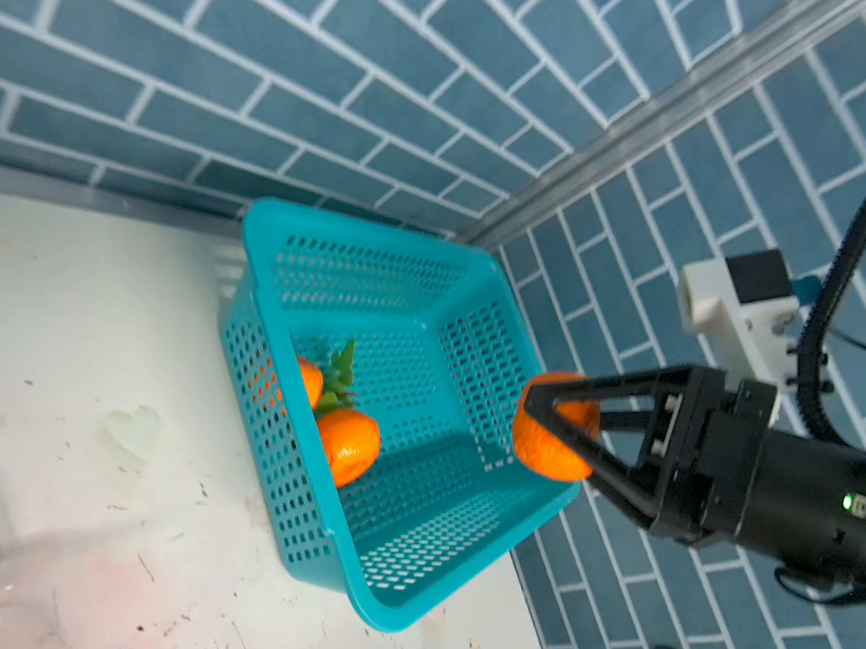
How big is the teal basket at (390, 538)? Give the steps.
Real size ≈ 26.3 cm
Opposite edges: (331, 213), (452, 592)
Apparent size = √((452 − 331)² + (592 − 213)²) = 398 px
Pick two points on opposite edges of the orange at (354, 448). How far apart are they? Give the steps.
Real size ≈ 4.9 cm
Opposite edges: (342, 409), (362, 474)
Apparent size = √((362 − 342)² + (474 − 409)²) = 68 px
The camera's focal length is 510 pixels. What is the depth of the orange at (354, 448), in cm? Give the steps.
Distance from the camera = focal length × real size / apparent size = 510 × 4.9 / 68 = 36.8 cm
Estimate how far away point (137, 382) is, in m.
0.342
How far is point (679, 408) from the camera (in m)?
0.206
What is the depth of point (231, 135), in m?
0.382
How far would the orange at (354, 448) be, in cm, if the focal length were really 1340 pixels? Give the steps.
Distance from the camera = focal length × real size / apparent size = 1340 × 4.9 / 68 = 96.6 cm
